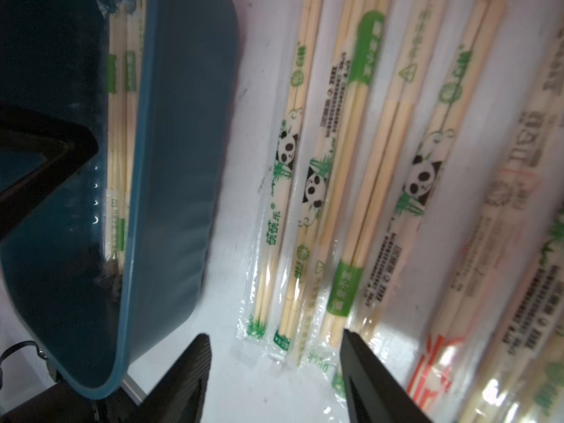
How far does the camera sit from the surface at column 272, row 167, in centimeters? Roughly 14.0 centimeters from the viewpoint.
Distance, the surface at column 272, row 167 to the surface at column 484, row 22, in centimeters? It's about 10.6 centimeters.
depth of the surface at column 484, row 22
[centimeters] Approximately 9.2 centimeters.
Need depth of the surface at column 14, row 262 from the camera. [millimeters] I'd estimate 190 millimeters.
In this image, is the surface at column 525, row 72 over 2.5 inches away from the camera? yes
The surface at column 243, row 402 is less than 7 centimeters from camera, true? no
